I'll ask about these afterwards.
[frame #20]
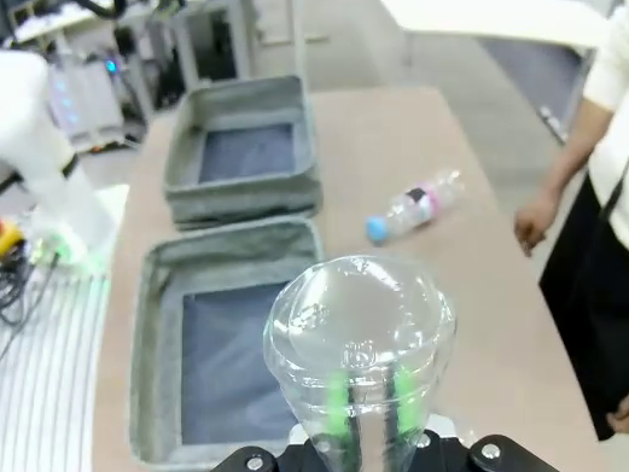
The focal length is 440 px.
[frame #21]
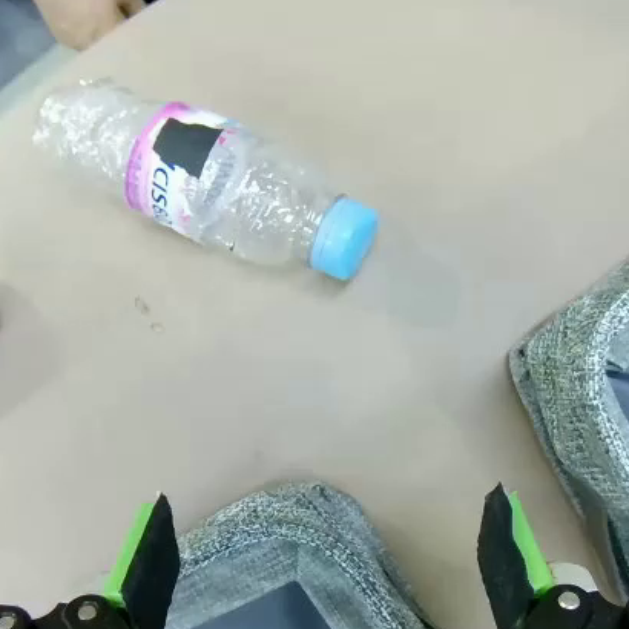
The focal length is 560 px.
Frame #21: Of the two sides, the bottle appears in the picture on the left.
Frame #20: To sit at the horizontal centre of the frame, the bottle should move left.
